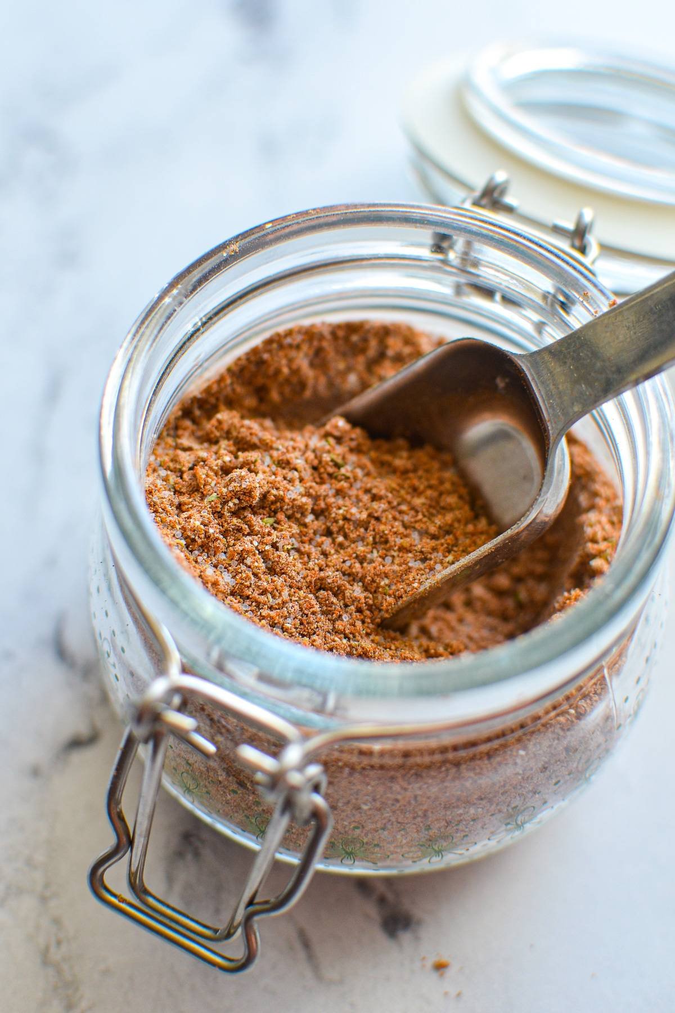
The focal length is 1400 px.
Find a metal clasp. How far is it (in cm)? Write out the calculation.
Pixel: (271, 779)
Opposite edges: (162, 627), (220, 967)
Apparent size = √((220 − 162)² + (967 − 627)²) = 345 px
Physical size ≈ 5.0 cm
Distance = focal length × physical size / apparent size = 1400 × 5.0 / 345 = 20.3 cm
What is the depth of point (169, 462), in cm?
24.3
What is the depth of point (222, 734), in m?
0.216
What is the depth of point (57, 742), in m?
0.268
